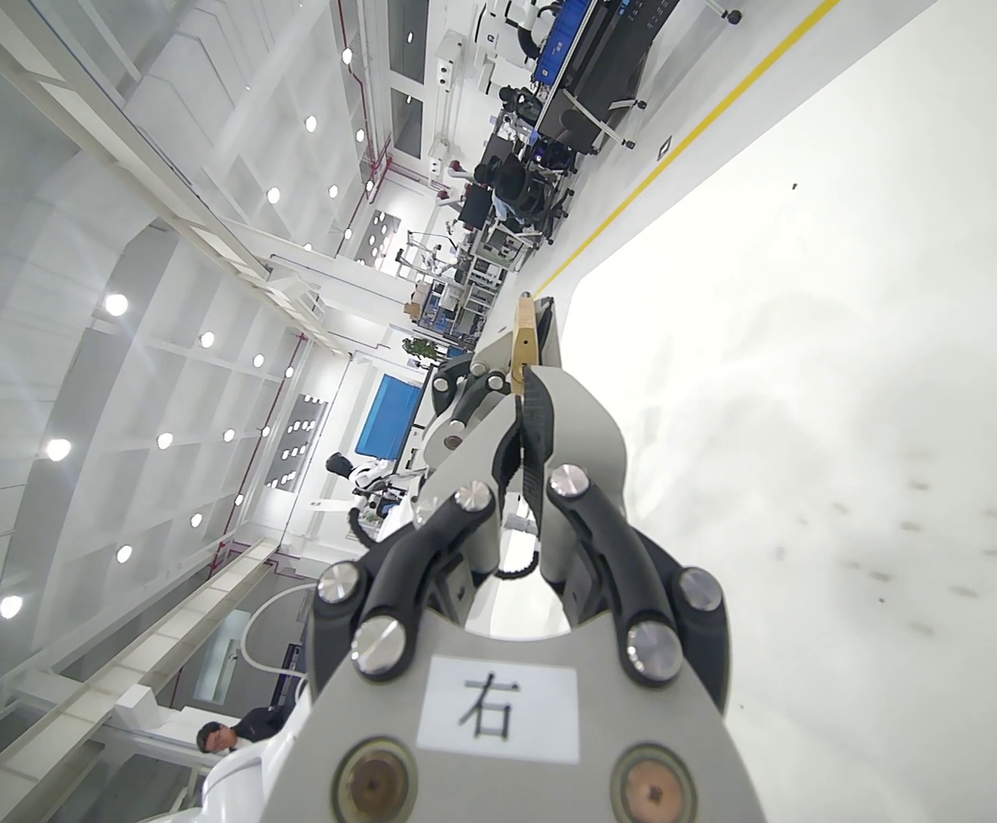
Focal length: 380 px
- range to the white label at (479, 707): 5 centimetres
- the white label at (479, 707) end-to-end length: 2 centimetres
